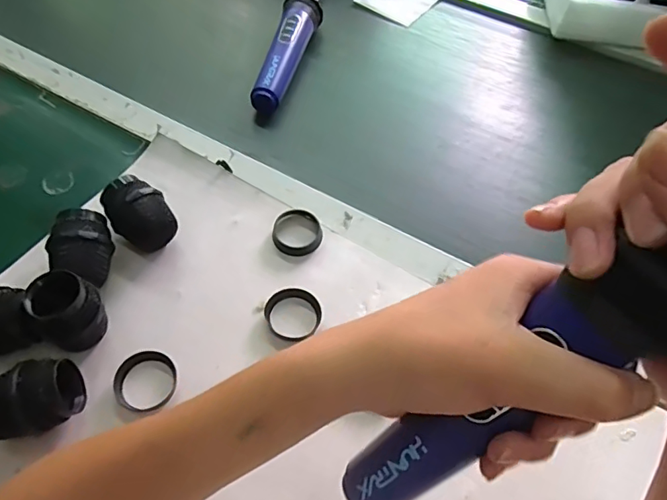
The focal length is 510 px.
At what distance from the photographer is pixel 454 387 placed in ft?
0.618

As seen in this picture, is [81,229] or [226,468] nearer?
[226,468]

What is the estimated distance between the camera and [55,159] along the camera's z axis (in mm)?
479

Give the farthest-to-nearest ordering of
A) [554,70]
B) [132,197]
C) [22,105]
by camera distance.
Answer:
[554,70], [22,105], [132,197]

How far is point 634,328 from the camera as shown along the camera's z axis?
7.10 inches

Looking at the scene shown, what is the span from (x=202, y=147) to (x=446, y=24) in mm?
388

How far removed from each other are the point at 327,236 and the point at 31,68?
40.6 centimetres

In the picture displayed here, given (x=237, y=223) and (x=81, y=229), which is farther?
(x=237, y=223)

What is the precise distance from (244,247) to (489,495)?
265mm

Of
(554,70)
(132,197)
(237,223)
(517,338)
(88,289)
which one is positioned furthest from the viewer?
(554,70)

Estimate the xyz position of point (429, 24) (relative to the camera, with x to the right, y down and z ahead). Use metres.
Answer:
(0.127, -0.301, 0.691)

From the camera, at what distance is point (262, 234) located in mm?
444

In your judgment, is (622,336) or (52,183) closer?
(622,336)

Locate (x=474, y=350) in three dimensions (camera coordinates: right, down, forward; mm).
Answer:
(51, 37, 186)

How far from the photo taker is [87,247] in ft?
1.251

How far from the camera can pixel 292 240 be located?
0.437m

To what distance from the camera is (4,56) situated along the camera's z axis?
573 mm

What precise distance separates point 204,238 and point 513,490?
0.304 m

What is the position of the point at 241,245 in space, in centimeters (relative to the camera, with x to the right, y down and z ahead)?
(-8.1, -0.3, 43.7)

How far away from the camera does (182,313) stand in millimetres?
397

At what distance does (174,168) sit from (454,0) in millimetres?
482

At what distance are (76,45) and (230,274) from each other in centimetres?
75.7

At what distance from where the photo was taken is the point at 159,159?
1.576ft
